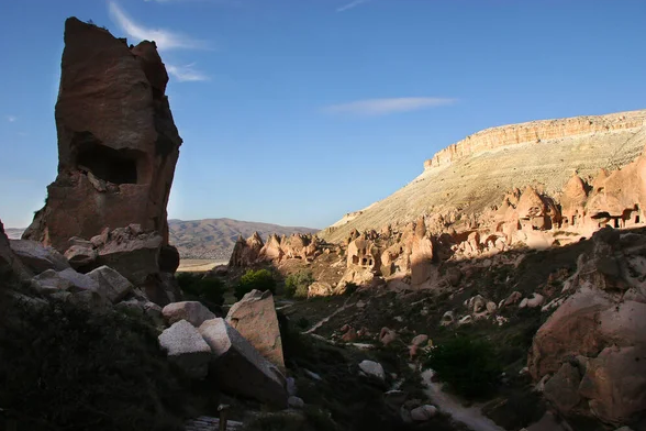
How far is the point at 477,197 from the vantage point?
75.5 meters

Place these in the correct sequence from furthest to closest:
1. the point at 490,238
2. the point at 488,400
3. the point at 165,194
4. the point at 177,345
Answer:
1. the point at 490,238
2. the point at 165,194
3. the point at 488,400
4. the point at 177,345

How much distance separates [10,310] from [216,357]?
349cm

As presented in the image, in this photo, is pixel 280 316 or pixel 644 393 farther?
pixel 280 316

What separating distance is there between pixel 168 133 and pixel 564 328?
17658mm

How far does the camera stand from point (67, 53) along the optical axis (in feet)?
71.4

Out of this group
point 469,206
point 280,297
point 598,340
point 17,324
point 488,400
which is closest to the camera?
point 17,324

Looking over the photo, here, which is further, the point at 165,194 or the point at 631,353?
the point at 165,194

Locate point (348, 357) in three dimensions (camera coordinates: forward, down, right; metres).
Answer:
(18.15, 4.72, 0.86)

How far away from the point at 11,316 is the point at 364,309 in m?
27.3

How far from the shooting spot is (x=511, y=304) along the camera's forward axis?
76.9ft

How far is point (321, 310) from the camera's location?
36981 millimetres

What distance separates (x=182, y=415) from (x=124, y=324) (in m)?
1.94

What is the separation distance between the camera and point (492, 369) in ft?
52.7

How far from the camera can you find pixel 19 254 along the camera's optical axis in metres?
12.3

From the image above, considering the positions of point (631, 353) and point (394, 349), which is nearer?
point (631, 353)

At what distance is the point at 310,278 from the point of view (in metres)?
48.4

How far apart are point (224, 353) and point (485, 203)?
2522 inches

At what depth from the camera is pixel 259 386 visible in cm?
970

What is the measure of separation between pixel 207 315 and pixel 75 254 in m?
7.00

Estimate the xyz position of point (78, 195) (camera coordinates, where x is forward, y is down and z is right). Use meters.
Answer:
(20.71, -0.77, -9.28)

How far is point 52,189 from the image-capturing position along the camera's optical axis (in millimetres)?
20644

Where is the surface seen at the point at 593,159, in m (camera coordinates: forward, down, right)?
(77.39, -7.84, 38.28)
